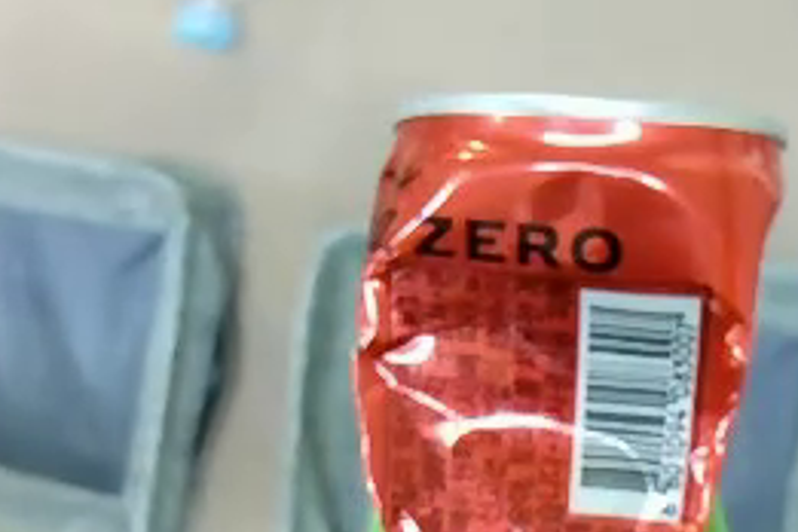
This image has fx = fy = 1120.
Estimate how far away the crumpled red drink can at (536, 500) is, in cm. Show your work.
Physical size ≈ 3.6 cm
Edge pixels: (369, 472), (701, 528)
Size in pixels = √((701 − 369)² + (528 − 472)²) = 337 px
Distance from the camera = focal length × physical size ÷ size in pixels = 1120 × 3.6 ÷ 337 = 12.0 cm
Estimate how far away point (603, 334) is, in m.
0.11
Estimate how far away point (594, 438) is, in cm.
11.2
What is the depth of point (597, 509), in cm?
11.3
